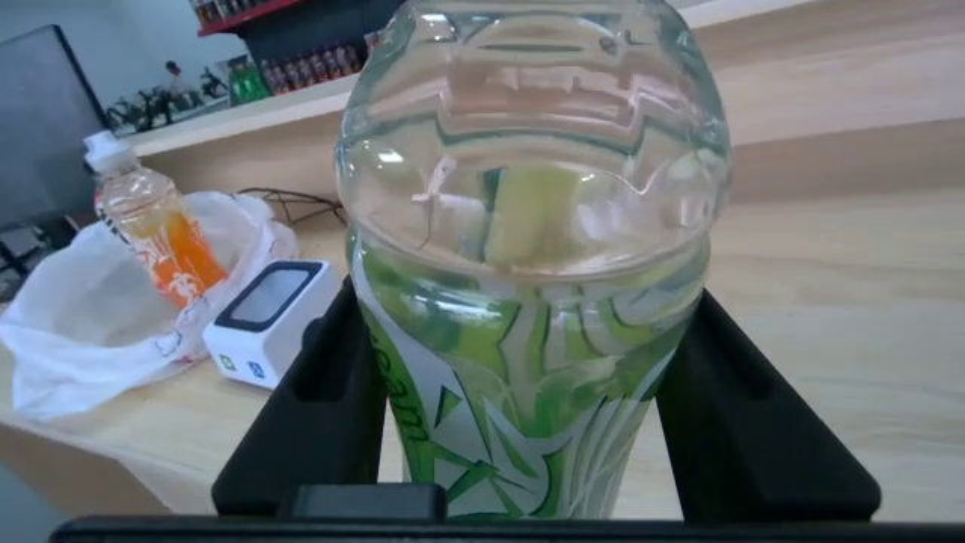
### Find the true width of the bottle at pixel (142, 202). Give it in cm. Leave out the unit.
6.8

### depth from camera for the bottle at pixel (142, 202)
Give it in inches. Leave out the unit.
19.9

